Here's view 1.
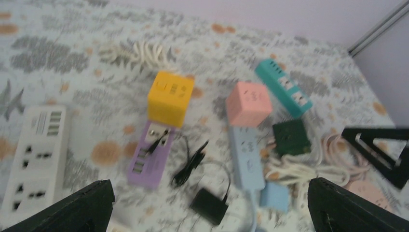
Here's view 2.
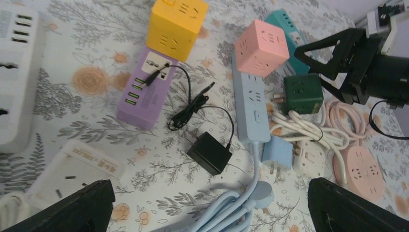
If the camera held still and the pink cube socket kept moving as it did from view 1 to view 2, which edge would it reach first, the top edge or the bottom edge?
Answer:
the top edge
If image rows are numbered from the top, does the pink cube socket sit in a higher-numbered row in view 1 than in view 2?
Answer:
yes
